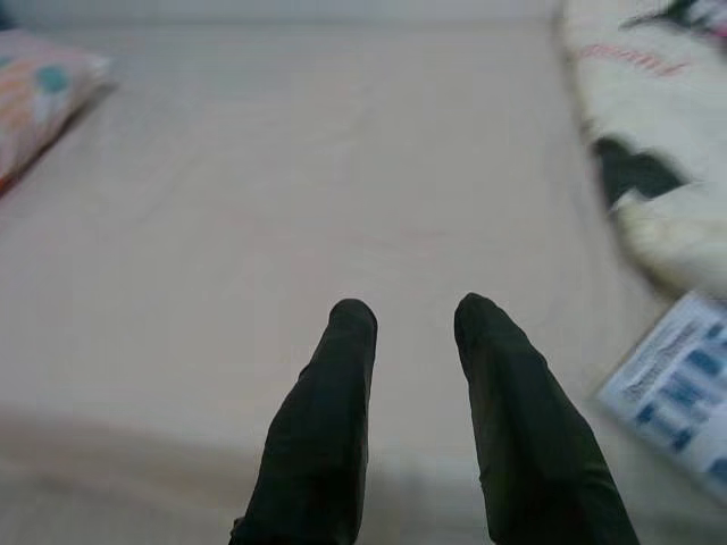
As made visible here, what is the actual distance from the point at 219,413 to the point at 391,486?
17.8 cm

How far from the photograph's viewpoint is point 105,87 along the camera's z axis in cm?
86.7

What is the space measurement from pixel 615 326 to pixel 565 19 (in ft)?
1.985

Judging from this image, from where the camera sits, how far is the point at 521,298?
0.488 m

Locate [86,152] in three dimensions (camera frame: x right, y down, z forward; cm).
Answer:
(-45.6, -19.6, 74.7)

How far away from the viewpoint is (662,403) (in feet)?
1.296

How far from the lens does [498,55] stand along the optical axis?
0.818m

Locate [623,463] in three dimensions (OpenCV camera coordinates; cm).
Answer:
(21.0, 15.7, 37.9)

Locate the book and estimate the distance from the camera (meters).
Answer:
(682, 387), 0.397 meters

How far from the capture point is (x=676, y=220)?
18.16 inches

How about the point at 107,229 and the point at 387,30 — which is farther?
the point at 387,30

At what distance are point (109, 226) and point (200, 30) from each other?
0.575m

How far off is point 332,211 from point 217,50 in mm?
543

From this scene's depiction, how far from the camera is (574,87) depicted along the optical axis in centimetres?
69.2

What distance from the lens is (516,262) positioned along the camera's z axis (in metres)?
0.518

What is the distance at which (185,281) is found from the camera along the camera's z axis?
21.81 inches

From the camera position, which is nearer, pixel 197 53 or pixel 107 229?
pixel 107 229

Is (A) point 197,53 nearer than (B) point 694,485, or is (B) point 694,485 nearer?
(B) point 694,485
